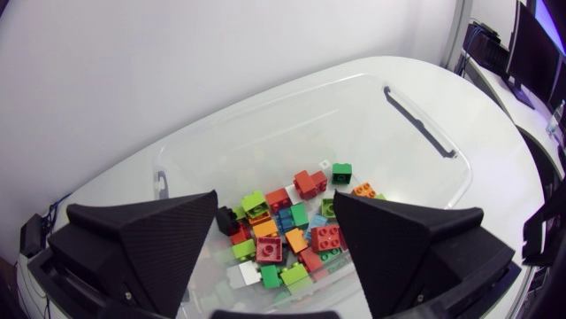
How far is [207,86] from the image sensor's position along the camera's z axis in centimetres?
44.2

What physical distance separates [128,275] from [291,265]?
233 mm

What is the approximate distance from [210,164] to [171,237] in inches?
6.35

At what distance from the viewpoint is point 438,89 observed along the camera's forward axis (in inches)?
18.83

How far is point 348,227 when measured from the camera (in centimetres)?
8.7

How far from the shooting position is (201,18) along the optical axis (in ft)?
1.062

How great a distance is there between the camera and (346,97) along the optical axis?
23.8 centimetres

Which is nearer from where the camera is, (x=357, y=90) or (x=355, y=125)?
(x=357, y=90)

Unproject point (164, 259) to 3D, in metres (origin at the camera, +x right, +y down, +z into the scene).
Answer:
(-0.039, 0.040, 0.054)

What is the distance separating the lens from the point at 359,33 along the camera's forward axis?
1.793 ft

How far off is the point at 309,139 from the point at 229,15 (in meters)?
0.310

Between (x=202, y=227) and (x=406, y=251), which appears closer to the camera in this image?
(x=406, y=251)

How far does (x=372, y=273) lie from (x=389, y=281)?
0.45 inches

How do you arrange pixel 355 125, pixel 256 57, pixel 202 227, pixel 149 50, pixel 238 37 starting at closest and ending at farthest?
pixel 202 227 → pixel 355 125 → pixel 149 50 → pixel 238 37 → pixel 256 57

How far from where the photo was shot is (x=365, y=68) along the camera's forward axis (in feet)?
1.835

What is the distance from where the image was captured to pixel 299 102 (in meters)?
0.217

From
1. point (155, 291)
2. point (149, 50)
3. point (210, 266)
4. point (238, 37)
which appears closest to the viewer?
point (155, 291)

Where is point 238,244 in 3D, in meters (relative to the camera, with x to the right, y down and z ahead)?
(-0.050, 0.137, 0.249)

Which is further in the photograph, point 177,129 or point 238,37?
point 177,129

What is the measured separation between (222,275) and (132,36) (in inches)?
16.49

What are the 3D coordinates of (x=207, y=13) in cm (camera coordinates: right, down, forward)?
(-13.5, -26.1, 32.4)

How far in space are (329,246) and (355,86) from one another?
0.206m

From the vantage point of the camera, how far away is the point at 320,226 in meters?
0.254
